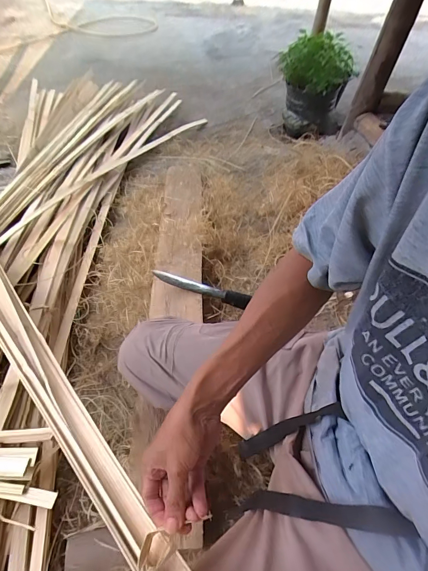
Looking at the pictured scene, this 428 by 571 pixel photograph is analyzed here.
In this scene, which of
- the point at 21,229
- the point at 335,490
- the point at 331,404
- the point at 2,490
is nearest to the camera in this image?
the point at 335,490

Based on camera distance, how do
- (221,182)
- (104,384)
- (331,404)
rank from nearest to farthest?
(331,404) < (104,384) < (221,182)

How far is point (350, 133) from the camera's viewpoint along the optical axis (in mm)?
1374

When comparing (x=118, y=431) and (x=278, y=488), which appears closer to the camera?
(x=278, y=488)

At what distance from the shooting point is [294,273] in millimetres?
406

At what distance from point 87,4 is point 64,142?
3.912ft

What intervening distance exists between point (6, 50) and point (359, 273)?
7.688 ft

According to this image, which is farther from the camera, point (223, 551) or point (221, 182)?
point (221, 182)

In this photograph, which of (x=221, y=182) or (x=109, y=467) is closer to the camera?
(x=109, y=467)

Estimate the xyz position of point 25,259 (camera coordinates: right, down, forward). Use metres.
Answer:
(-0.477, -0.067, 0.872)

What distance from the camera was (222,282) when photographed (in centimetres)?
94.1

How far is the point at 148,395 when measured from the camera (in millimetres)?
582

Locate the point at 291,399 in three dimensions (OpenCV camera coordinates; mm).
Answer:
(113, 167, 502)

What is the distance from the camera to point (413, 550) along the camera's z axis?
0.328 m

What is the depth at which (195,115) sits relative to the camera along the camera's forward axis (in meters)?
1.692

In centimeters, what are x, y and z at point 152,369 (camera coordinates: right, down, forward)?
(-10.2, 13.9, 57.2)

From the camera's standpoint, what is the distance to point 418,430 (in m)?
0.282

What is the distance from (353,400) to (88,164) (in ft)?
3.595

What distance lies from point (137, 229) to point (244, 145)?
0.774 m

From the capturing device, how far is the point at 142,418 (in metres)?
0.629

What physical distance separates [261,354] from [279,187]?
0.896 meters

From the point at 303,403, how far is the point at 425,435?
22.6cm

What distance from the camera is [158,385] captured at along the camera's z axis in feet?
1.889
